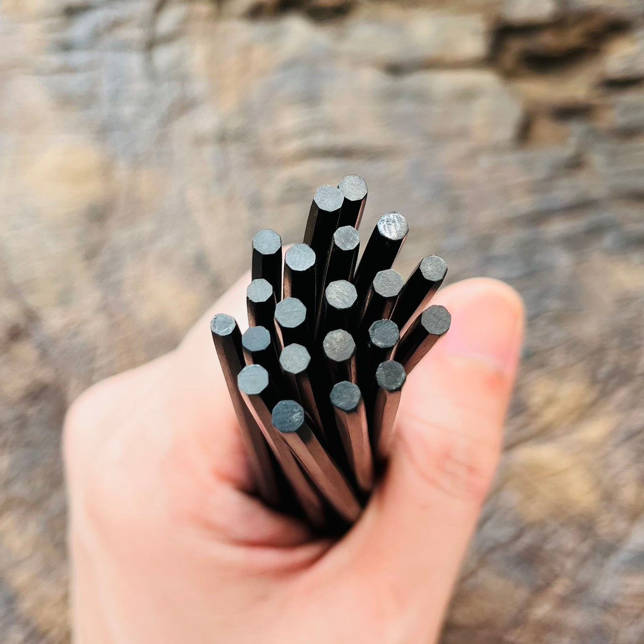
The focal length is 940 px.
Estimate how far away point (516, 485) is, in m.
0.263
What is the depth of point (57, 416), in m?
0.277
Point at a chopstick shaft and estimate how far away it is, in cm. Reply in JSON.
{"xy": [243, 414], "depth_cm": 20.4}
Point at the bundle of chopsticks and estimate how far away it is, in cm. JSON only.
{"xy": [326, 355], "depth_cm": 17.8}
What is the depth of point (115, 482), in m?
0.227
